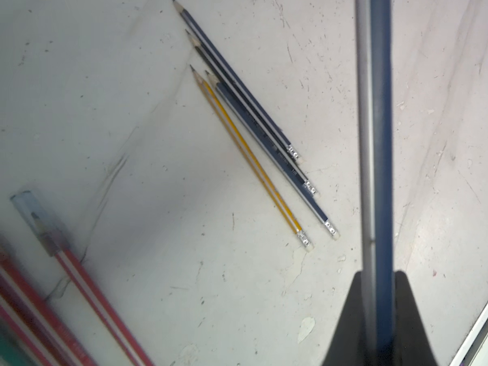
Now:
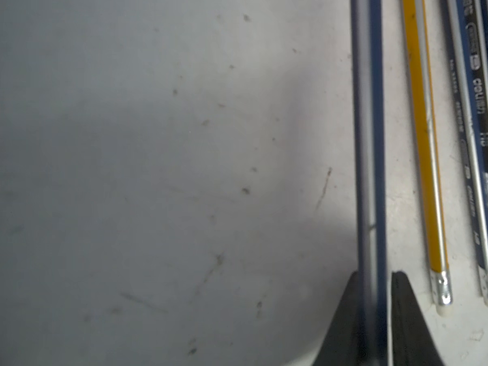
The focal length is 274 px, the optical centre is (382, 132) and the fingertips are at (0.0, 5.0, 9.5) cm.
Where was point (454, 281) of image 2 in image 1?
[314, 236]
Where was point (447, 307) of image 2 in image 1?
[311, 247]
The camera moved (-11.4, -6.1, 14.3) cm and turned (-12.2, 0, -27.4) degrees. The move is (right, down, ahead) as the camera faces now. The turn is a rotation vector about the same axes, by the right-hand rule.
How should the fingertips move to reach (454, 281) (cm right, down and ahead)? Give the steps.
In image 1: (314, 236)
Lens distortion: small
Corrected for the turn = (314, 236) rotated by (12.2, 0, 27.4) degrees = (292, 135)
Disparity in x = 292 − 454 = -162 px
Pixels from centre = 292 − 382 = -90 px
Depth = (focal length × move right − pixels from centre × move ahead) / disparity = (274 × (-11.4) − (-90) × 14.3) / (-162) = (-3123.6 − (-1287)) / (-162) = -1836.6 / (-162) = 11.3 cm
Right of the camera ≈ 3.0 cm
Down from the camera ≈ 5.8 cm
Offset = (right, down, depth) − fingertips = (3.0, 5.8, 11.3) − (0.0, 5.0, 9.5) = (3.0, 0.8, 1.8) cm
Between the fingers? maybe
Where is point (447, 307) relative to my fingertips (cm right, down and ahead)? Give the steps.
In image 1: (311, 247)
Lens distortion: small
Corrected for the turn = (311, 247) rotated by (12.2, 0, 27.4) degrees = (285, 143)
Disparity in y = 143 − 307 = -164 px
Pixels from centre = 143 − 132 = 11 px
Depth = (focal length × move down − pixels from centre × move ahead) / disparity = (274 × (-6.1) − 11 × 14.3) / (-164) = (-1671.4 − 157.3) / (-164) = -1828.7 / (-164) = 11.2 cm
Right of the camera ≈ 2.7 cm
Down from the camera ≈ 6.7 cm
Offset = (right, down, depth) − fingertips = (2.7, 6.7, 11.2) − (0.0, 5.0, 9.5) = (2.7, 1.7, 1.7) cm
Between the fingers? no
